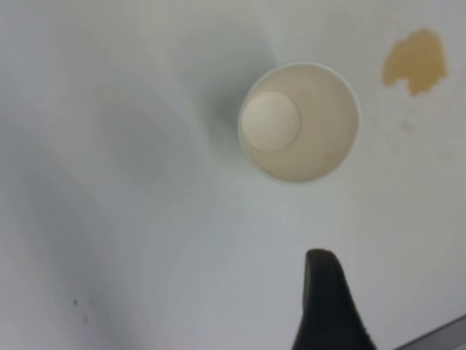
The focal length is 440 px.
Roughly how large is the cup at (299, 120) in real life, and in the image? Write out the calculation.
True size ~ 10.2 cm
Opposite edges: (284, 181), (314, 63)
Apparent size = sqrt((314 - 284)**2 + (181 - 63)**2) = 122 px
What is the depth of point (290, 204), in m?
0.458
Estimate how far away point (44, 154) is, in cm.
42.0
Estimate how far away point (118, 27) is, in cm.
40.8
